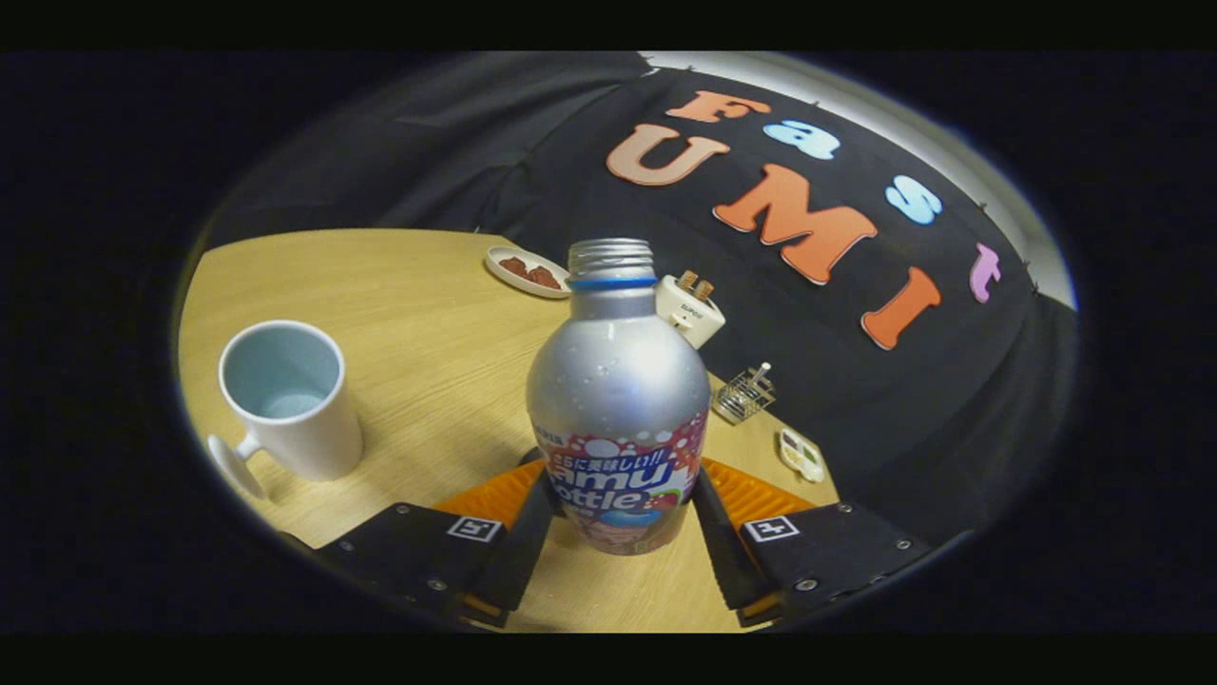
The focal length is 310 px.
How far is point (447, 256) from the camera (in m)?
0.475
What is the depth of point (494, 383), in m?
0.319
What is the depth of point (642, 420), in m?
0.086
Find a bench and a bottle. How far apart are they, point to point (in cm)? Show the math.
Bench: at (418, 314), depth ≈ 32.0 cm
Bottle: at (616, 400), depth ≈ 8.5 cm
Difference in the image plane ≈ 25.1 cm
Depth difference = 32.0 - 8.5 = 23.5 cm
Distance = sqrt(difference in the image plane^2 + depth difference^2) = sqrt(25.1^2 + 23.5^2) = 34.4 cm
